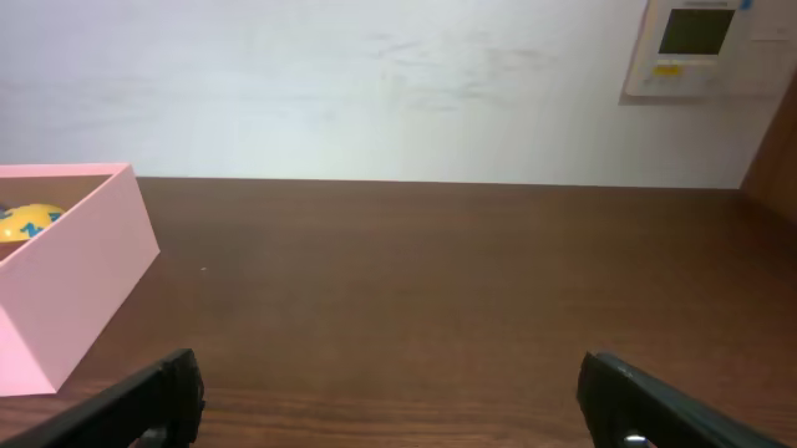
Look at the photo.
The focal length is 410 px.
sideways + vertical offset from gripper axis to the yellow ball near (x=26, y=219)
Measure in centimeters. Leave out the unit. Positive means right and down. [-33.5, 7.7]
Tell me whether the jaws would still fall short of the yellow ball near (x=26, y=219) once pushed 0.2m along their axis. Yes
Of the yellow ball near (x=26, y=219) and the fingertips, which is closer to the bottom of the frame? The fingertips
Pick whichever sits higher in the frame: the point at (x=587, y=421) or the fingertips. The fingertips
